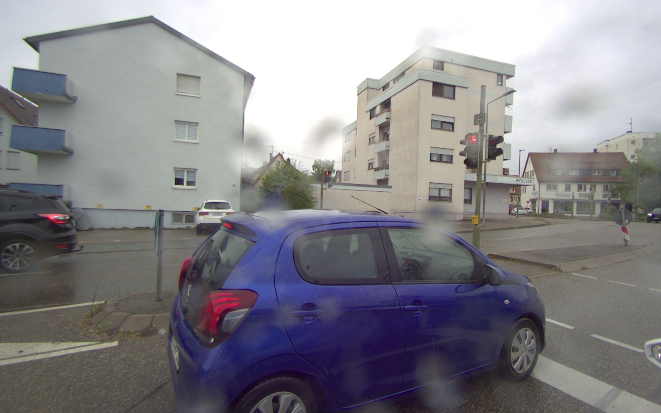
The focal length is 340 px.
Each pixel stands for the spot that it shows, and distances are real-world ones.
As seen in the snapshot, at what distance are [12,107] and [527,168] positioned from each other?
82093 mm

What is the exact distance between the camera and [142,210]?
19101 mm

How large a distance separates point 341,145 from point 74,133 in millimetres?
37671

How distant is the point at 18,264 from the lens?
7.49 metres

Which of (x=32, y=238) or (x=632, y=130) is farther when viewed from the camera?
(x=632, y=130)

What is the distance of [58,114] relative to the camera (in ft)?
57.9

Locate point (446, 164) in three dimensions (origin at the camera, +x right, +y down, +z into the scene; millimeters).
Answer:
(10088, -3844, 30268)

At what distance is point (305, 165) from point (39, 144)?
13.0 meters

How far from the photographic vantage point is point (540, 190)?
6802cm

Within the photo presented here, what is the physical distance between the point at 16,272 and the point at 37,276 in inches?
28.3

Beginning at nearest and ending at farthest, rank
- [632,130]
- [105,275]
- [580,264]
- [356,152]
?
[580,264], [105,275], [356,152], [632,130]

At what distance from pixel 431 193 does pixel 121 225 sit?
23.4 meters

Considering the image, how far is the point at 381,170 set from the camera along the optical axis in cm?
3408

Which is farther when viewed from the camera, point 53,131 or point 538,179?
point 538,179

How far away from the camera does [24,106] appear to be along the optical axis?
3483 centimetres

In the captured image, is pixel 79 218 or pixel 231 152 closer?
pixel 79 218

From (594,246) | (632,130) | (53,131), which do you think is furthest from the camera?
(632,130)

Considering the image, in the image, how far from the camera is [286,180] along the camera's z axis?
17.9 meters

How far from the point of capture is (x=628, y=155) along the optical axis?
68.0 metres

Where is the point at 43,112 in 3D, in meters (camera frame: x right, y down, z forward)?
(-14.88, -4.76, 17.42)

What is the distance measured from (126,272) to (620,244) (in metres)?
22.6

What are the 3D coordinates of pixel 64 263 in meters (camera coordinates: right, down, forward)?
(-5.77, 1.12, 7.28)

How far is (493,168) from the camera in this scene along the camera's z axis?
34.3m
